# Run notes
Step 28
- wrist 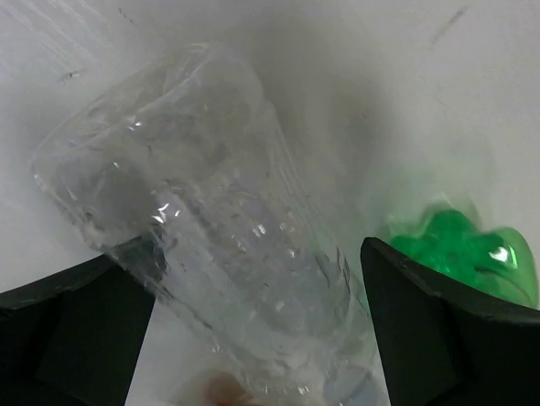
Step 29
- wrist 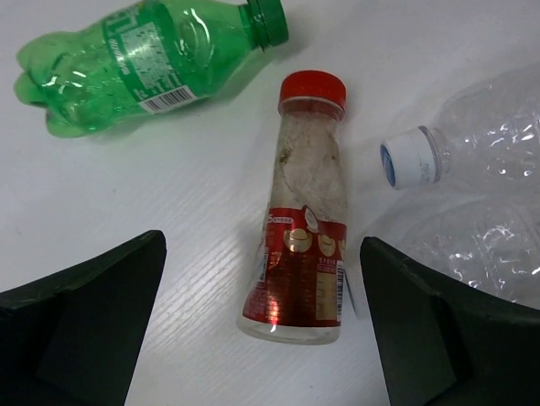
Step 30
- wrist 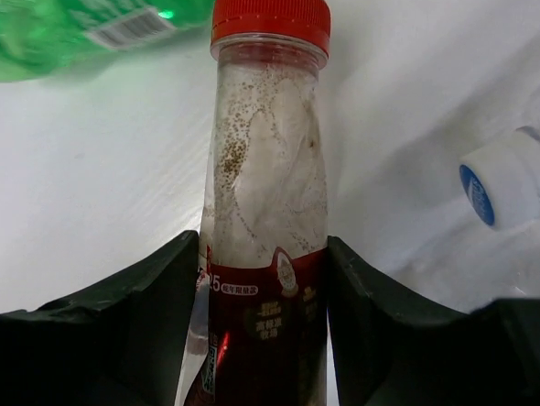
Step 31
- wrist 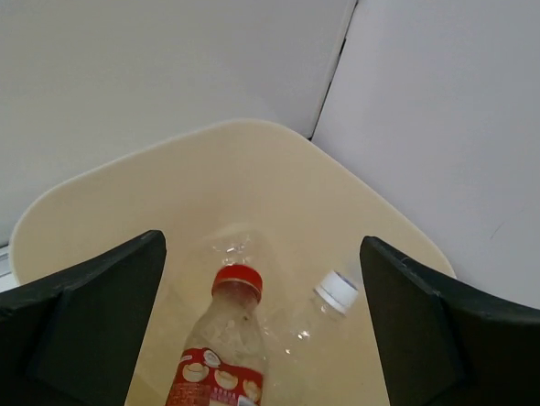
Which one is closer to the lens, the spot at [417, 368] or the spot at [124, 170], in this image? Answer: the spot at [417, 368]
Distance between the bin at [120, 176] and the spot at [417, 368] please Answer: 19.9 cm
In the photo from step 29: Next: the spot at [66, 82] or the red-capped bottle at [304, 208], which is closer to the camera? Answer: the red-capped bottle at [304, 208]
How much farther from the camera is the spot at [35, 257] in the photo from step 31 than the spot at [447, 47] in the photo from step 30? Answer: 2.9 cm
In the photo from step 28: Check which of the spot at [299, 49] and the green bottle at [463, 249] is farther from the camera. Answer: the green bottle at [463, 249]
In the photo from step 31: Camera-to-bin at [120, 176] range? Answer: 22.7 cm
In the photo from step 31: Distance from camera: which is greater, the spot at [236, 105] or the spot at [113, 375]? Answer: the spot at [236, 105]
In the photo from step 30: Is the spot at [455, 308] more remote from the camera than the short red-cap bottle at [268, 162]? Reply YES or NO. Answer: YES
